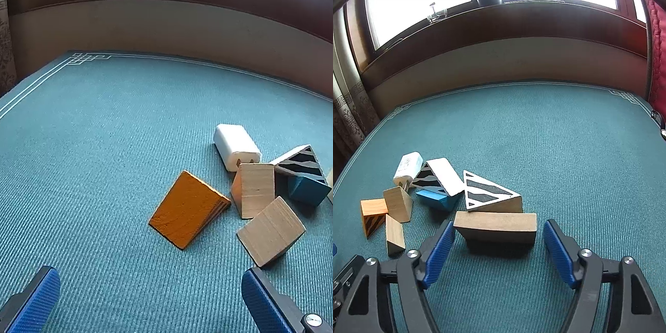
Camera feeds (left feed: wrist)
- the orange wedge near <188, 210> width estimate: 0.031 metres
